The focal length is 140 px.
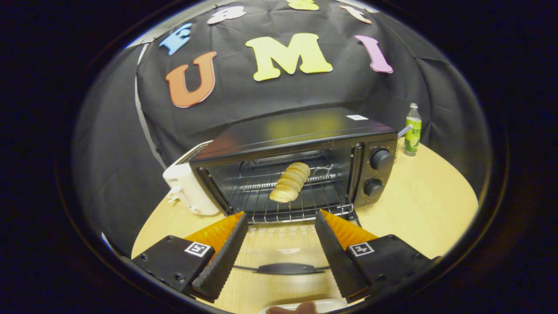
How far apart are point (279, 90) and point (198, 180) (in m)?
0.48

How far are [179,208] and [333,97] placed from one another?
0.74 metres

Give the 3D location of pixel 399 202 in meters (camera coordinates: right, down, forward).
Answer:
(0.262, 0.101, 0.226)

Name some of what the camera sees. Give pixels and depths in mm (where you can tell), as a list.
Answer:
- round light wooden bench (427, 205)
- black metal toaster oven (301, 127): 224 mm

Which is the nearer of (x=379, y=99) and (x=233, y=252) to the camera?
(x=233, y=252)

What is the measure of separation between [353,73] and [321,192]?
0.58m

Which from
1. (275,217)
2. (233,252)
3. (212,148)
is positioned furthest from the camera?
(275,217)

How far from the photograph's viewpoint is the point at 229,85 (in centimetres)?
48.4

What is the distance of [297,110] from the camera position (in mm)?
528

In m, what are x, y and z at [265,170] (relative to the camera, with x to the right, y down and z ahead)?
(-0.047, 0.023, 0.392)

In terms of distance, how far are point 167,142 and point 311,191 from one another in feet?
2.61

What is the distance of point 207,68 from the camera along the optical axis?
1.430ft

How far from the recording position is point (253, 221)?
25.1 cm

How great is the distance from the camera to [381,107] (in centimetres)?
50.5

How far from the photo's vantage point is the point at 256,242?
0.23 meters

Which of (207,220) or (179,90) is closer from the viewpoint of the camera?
(207,220)

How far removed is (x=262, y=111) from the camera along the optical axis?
0.53m

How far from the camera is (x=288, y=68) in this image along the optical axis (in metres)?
0.46
